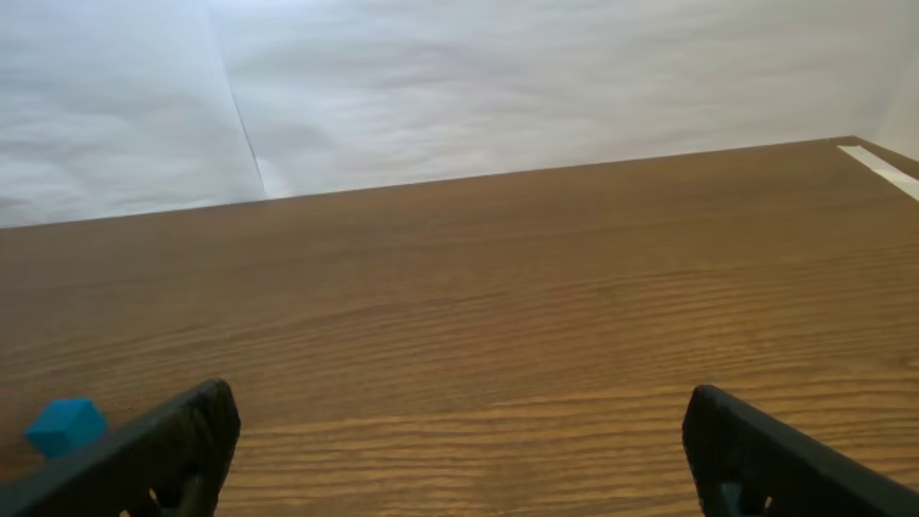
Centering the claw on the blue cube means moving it 25.3 cm left and 16.0 cm down.
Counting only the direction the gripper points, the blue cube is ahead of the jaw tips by 13.4 cm.
